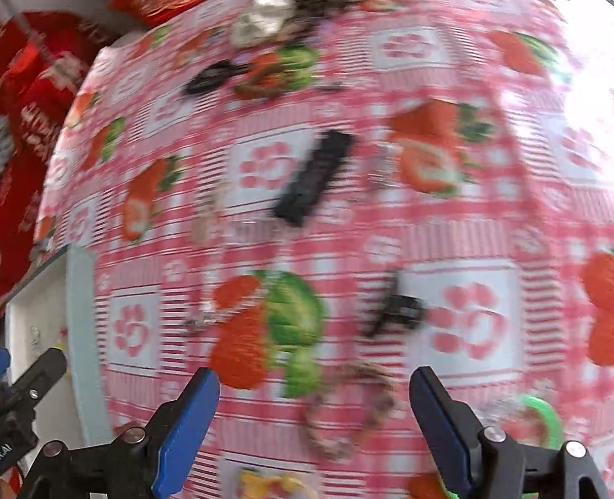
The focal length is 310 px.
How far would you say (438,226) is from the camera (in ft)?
0.591

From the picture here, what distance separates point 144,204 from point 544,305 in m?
0.331

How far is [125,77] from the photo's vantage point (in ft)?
1.306

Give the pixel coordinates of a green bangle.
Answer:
(540, 411)

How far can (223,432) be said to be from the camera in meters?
0.180

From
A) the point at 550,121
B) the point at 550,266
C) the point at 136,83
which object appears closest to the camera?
the point at 550,266

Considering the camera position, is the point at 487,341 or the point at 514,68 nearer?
the point at 487,341

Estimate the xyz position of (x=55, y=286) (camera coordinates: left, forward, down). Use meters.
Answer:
(0.299, 0.280, 0.032)

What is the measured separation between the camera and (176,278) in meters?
0.228

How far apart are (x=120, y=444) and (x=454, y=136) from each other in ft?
0.806

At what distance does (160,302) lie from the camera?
22.7 cm

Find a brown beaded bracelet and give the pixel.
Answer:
[352, 411]

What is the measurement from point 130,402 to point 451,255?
27.0cm

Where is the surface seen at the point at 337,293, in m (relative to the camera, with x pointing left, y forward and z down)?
(-0.018, 0.187, 0.027)

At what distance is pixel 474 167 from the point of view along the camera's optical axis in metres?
0.184

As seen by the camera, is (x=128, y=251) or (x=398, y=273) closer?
(x=398, y=273)

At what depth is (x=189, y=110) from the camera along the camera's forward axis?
0.291 m

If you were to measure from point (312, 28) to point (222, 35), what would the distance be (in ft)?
0.444

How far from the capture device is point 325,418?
6.49 inches

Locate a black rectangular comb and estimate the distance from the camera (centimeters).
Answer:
(314, 177), 20.9 centimeters
